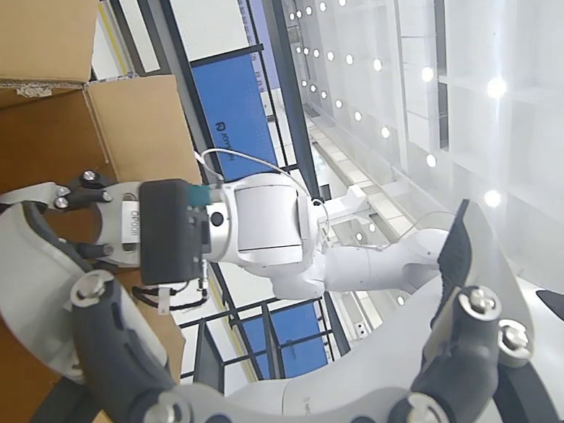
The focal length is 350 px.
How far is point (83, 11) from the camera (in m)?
0.317
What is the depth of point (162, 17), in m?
1.048
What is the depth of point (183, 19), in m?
2.701
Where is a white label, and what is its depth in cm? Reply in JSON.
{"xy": [128, 207], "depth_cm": 28.5}
